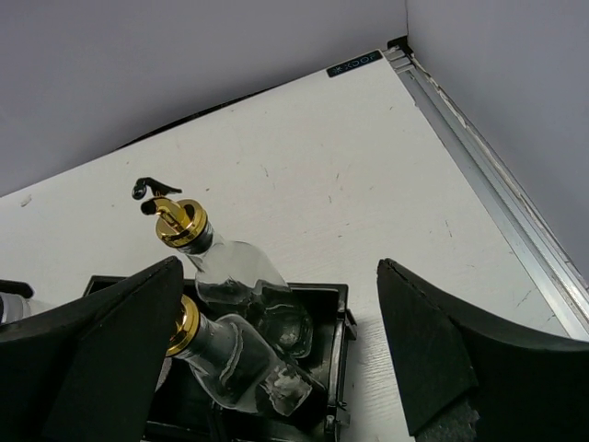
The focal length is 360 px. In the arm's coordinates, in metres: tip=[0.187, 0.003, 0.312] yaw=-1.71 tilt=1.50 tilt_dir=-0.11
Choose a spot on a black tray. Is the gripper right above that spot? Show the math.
Black tray: pixel (182, 413)
Where the gripper would land: (375, 396)
Gap right in the picture ≈ -0.235 m
Gap up in the picture ≈ -0.011 m
Picture right, in the arm's axes = (cos(yaw), sin(yaw)) = (cos(-1.71), sin(-1.71)) = (-0.139, -0.990)
Picture up, in the arm's axes = (-sin(yaw), cos(yaw)) = (0.990, -0.139)
Move = gap right * picture right + gap up * picture up = -0.235 * (-0.139, -0.990) + (-0.011) * (0.990, -0.139) = (0.022, 0.234) m
Goal = tip + move = (0.187, 0.003) + (0.022, 0.234) = (0.209, 0.237) m
Length of the move = sqrt(0.022^2 + 0.234^2) = 0.235 m
Lined up (within 0.02 m)? 0.235 >= 0.02, so no
